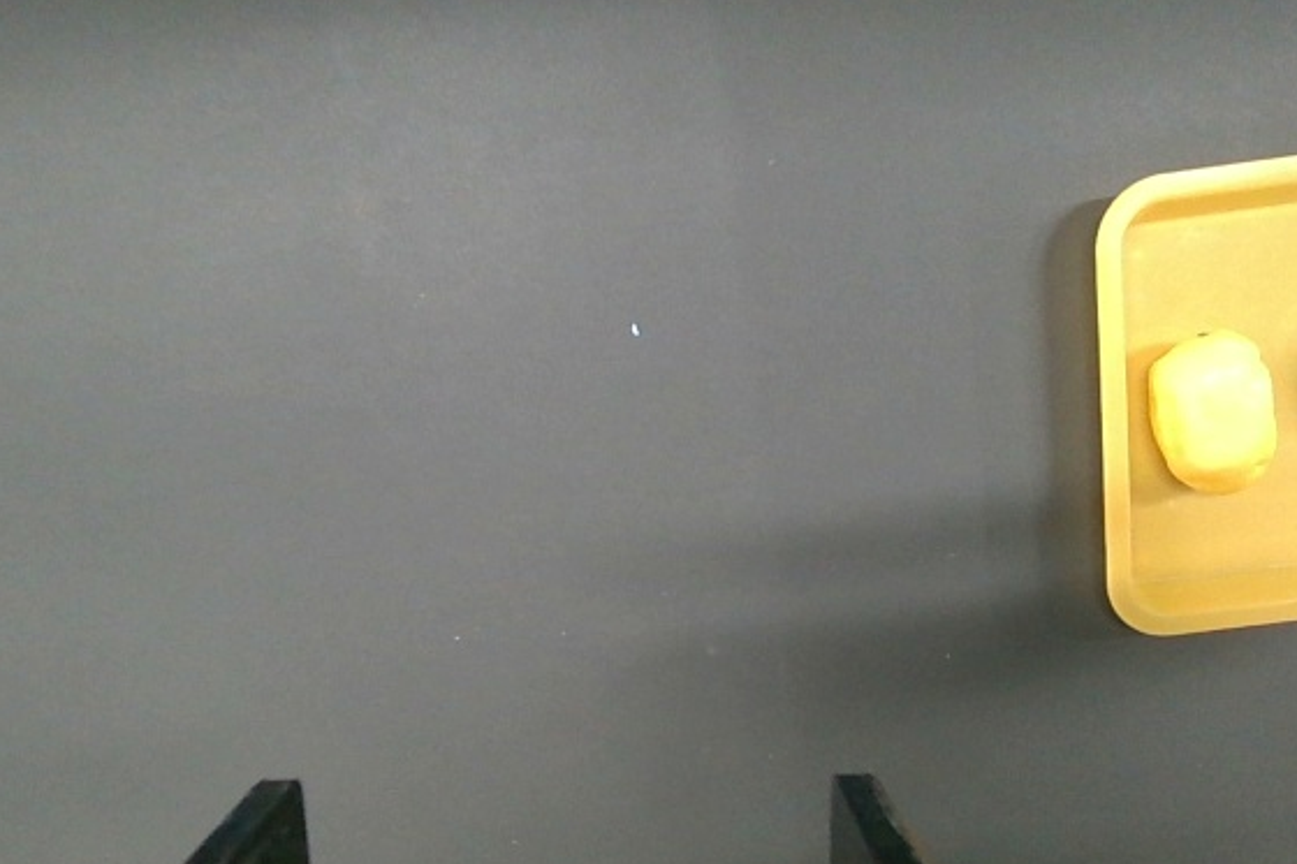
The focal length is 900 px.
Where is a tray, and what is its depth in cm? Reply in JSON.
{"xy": [1247, 249], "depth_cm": 51.2}
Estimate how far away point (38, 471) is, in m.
0.543
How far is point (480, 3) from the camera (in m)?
0.494
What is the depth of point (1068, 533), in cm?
54.1
